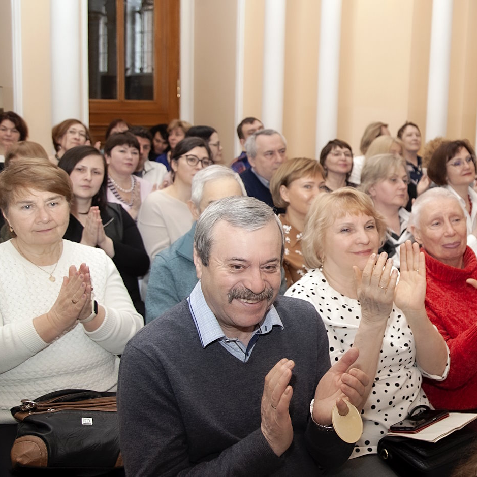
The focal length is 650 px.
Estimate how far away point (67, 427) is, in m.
1.990
